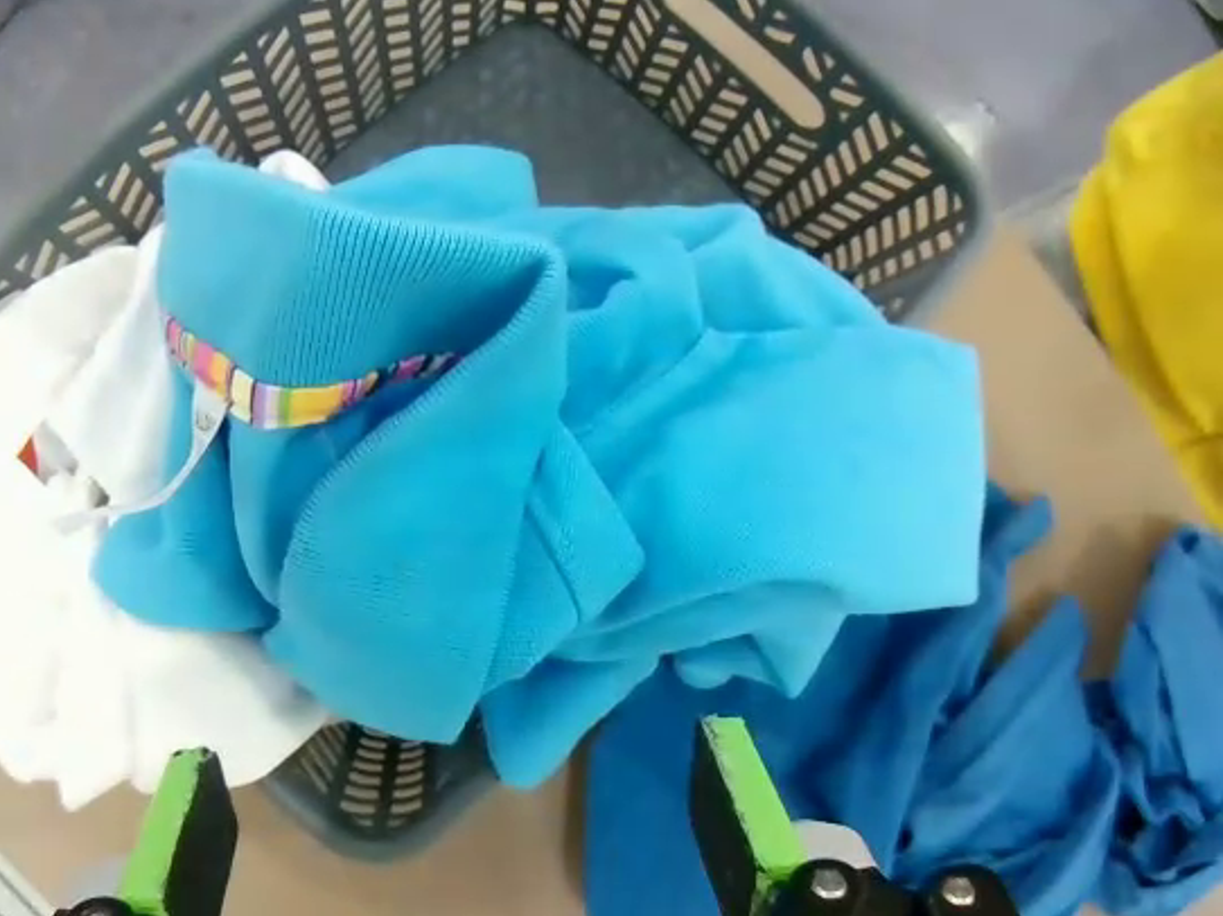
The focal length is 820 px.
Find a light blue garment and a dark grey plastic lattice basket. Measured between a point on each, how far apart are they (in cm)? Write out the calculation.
Light blue garment: pixel (684, 454), depth ≈ 18.9 cm
Dark grey plastic lattice basket: pixel (779, 122), depth ≈ 28.5 cm
Difference in the image plane ≈ 16.2 cm
Depth difference = 28.5 − 18.9 = 9.6 cm
Straight-line distance = √(difference in the image plane² + depth difference²) = √(16.2² + 9.6²) = 18.8 cm
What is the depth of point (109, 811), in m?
0.338
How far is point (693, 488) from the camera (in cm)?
18.5
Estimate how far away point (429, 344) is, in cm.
14.8
